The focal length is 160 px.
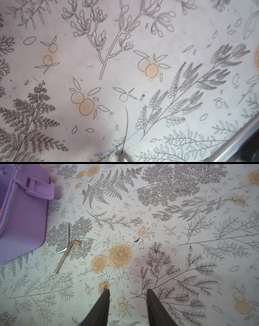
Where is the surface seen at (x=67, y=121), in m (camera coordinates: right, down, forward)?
(-0.048, 0.029, 0.112)

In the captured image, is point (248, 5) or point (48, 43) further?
point (248, 5)

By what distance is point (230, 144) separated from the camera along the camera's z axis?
0.164 meters

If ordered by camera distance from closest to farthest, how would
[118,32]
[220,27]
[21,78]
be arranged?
1. [21,78]
2. [118,32]
3. [220,27]

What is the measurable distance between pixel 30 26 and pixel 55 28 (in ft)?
0.055

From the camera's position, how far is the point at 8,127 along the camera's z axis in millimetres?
96

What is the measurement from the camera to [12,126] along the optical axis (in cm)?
9.7

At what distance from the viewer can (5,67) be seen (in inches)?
3.70

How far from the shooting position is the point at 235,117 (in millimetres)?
165

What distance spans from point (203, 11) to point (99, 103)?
0.343ft

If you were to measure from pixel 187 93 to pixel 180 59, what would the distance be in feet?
0.088

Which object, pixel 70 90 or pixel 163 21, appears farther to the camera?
pixel 163 21

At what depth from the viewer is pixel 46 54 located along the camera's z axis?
10.4 cm

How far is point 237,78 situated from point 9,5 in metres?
0.188

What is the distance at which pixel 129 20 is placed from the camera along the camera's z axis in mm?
125

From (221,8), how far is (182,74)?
0.055 metres

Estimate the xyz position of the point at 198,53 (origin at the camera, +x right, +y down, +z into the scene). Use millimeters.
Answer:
(52, -20, 147)

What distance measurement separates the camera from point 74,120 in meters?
0.113

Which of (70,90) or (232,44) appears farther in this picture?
(232,44)

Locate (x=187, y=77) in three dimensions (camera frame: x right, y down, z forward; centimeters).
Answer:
(4.5, -0.2, 14.5)

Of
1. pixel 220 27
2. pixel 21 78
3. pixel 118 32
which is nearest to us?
pixel 21 78

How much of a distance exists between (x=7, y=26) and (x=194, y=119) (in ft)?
0.531

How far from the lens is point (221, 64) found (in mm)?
155
